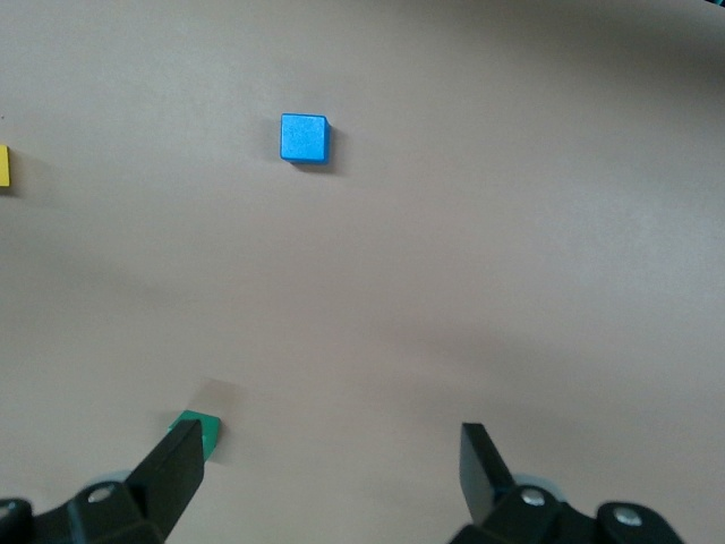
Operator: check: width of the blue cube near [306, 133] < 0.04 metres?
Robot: No
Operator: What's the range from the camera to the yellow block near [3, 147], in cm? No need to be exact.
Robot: 53 centimetres
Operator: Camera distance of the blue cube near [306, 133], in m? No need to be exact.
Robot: 0.48 metres
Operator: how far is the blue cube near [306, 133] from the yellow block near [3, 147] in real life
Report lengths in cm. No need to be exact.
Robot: 38 centimetres
